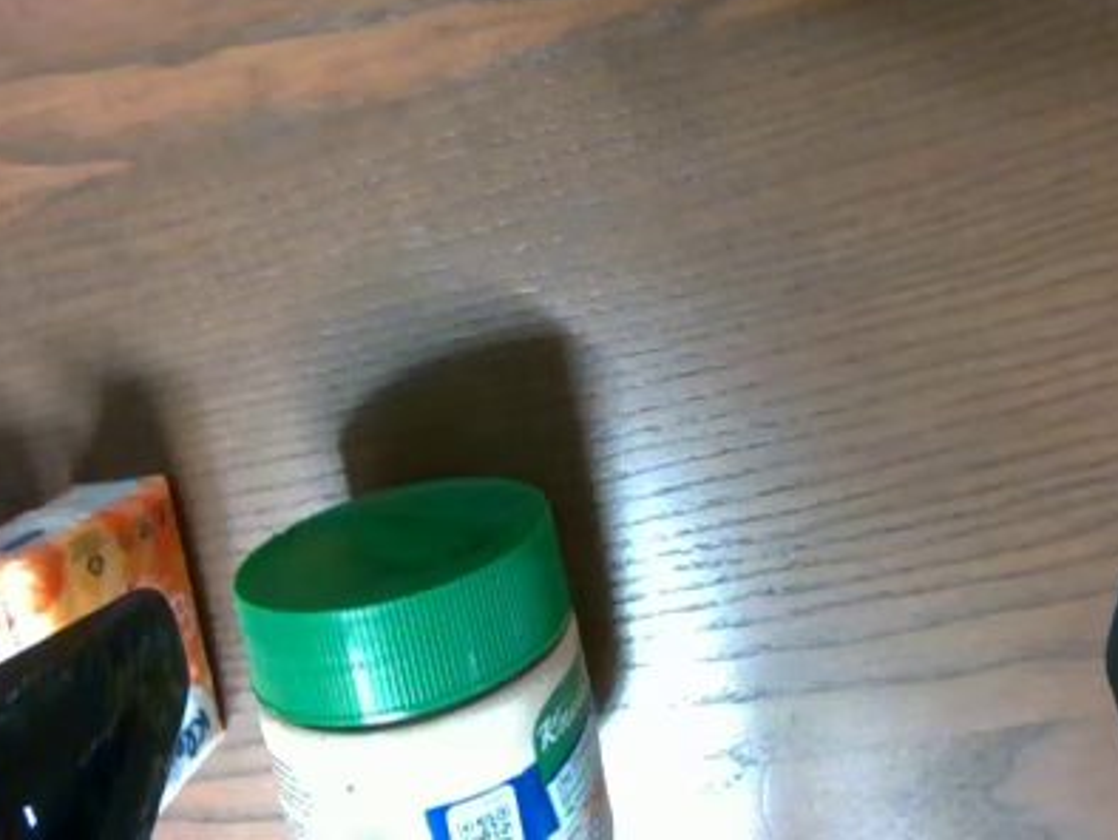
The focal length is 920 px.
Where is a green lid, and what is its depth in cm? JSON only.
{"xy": [404, 603], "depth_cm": 16.2}
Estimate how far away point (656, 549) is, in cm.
22.3
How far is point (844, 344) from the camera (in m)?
0.210
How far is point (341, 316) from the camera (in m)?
0.218
